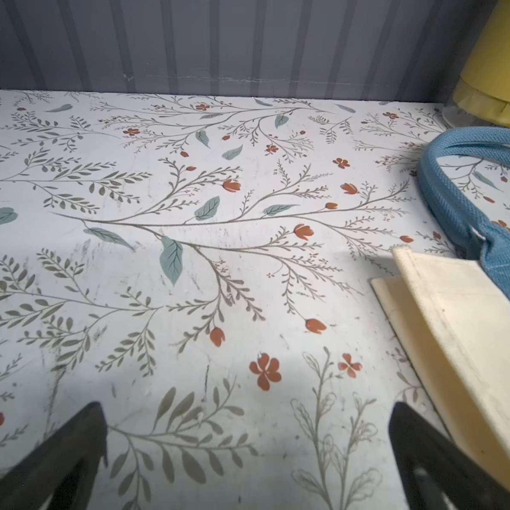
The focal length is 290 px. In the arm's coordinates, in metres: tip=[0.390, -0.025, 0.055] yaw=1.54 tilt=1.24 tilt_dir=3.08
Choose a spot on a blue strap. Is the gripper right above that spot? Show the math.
Blue strap: pixel (485, 241)
Spot straight below the gripper: (237, 448)
Error right in the picture ≈ 0.163 m
Error up in the picture ≈ 0.109 m
Picture right, in the arm's axes = (cos(yaw), sin(yaw)) = (cos(1.54), sin(1.54)) = (0.031, 1.000)
Picture up, in the arm's axes = (-sin(yaw), cos(yaw)) = (-1.000, 0.031)
Move = error right × picture right + error up × picture up = 0.163 × (0.031, 1.000) + 0.109 × (-1.000, 0.031) = (-0.104, 0.166) m
Goal = tip + move = (0.390, -0.025) + (-0.104, 0.166) = (0.286, 0.141) m
Distance to move = √((-0.104)² + 0.166²) = 0.196 m
Lined up (within 0.02 m)? 0.196 ≥ 0.02, so no
